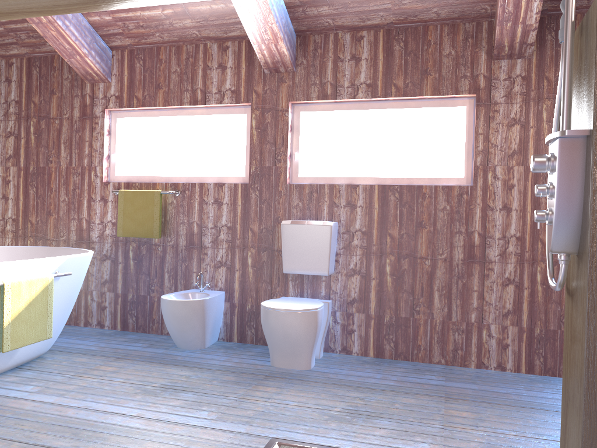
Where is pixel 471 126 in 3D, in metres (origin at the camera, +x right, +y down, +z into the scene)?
(1.12, -0.64, 3.36)

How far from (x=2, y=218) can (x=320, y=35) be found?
10.1ft

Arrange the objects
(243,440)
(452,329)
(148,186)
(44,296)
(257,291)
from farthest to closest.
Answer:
(148,186) → (257,291) → (452,329) → (44,296) → (243,440)

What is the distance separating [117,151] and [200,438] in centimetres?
273

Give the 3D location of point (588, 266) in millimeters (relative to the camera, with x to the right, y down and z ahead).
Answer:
(699, 102, 1247)

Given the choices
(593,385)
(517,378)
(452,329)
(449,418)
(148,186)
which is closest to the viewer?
(593,385)

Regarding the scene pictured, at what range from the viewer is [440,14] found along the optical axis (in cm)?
328

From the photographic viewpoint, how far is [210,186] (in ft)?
12.6

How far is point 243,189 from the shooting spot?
12.4ft

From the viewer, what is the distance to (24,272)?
9.06 feet

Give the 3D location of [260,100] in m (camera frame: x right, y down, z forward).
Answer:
(-0.27, -0.89, 3.73)

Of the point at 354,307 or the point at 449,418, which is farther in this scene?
the point at 354,307

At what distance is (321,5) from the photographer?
336 centimetres

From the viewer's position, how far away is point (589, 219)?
1247mm

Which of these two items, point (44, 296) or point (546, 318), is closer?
point (44, 296)

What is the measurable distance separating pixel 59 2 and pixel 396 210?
228cm

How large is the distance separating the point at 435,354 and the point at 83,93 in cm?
335

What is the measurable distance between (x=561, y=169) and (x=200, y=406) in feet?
6.34

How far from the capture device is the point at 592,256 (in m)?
1.24

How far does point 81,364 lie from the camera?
3.13 meters

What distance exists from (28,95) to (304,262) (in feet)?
9.20

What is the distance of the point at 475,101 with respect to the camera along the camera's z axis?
337 centimetres

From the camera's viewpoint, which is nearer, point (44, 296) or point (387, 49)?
point (44, 296)
